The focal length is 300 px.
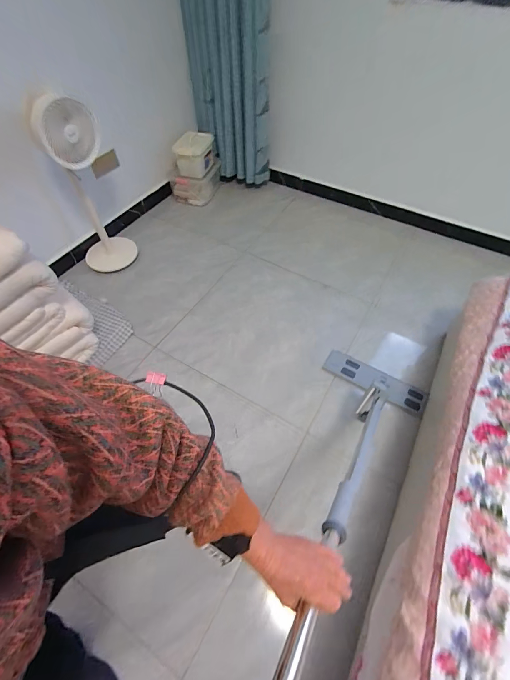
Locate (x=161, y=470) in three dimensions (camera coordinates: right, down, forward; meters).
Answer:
(-0.091, 0.127, 0.297)

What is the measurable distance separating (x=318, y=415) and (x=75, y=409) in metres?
1.182

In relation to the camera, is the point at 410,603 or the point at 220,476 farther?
the point at 410,603

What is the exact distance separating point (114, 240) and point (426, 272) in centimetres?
189.4

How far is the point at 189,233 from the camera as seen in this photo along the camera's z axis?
77.90 inches

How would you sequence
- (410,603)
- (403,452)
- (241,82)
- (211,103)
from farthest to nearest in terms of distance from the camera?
(211,103) > (241,82) > (403,452) > (410,603)

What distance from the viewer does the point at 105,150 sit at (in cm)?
157.0

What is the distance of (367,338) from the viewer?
1.550 metres

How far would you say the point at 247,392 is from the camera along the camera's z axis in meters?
1.344

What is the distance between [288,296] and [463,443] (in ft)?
3.608

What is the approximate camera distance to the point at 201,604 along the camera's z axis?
948mm

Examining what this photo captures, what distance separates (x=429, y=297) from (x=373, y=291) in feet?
0.990

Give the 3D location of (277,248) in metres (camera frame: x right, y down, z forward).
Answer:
(0.141, -0.582, 1.927)

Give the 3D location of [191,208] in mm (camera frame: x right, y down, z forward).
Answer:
(-464, -957, 2207)

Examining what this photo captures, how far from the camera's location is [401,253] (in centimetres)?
190.6

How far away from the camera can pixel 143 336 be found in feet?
5.283

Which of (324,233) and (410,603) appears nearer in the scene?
(410,603)

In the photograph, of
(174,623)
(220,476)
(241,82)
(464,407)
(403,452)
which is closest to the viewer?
(220,476)

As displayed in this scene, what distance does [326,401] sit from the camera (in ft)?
4.334

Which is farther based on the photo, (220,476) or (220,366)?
(220,366)

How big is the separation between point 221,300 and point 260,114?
4.187ft

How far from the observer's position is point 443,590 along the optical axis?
59.3cm

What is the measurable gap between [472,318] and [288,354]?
0.745m
